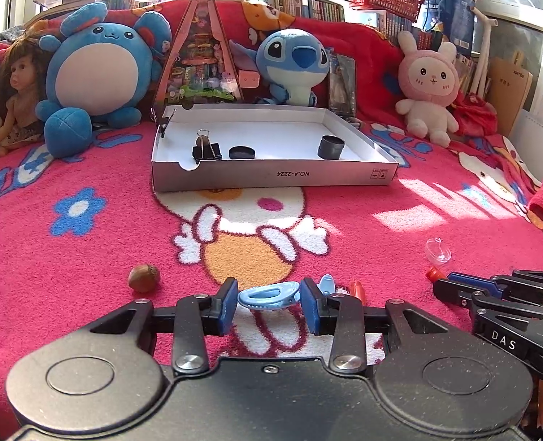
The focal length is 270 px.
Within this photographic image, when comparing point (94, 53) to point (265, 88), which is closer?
point (94, 53)

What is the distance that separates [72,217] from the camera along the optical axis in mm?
214

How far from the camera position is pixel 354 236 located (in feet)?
0.826

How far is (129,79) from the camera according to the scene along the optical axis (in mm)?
359

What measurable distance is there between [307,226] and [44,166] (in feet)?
1.188

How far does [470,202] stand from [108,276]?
0.483 m

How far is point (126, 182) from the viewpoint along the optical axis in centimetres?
27.0

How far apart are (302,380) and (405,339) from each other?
3.4cm

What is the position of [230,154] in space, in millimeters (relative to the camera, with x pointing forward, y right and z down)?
(331, -52, -83)

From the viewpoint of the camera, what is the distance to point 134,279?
163 millimetres

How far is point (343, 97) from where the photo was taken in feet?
1.867

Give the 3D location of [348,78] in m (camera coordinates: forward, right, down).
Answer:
(0.559, 0.182, -0.336)

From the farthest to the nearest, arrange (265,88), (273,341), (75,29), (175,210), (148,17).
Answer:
(265,88) > (148,17) > (75,29) > (175,210) > (273,341)

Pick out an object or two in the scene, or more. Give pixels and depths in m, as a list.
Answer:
- light blue clip (269, 296): 0.149 m
- pink blanket (92, 251): 0.188 m
- brown nut (143, 277): 0.165 m
- black binder clip (206, 148): 0.320 m
- white cardboard box (272, 174): 0.284 m
- flat black cap (242, 153): 0.337 m

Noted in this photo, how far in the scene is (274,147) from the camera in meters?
0.382

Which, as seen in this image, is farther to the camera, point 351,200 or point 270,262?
point 351,200

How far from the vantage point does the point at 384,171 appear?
12.89 inches

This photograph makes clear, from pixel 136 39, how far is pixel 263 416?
524 millimetres
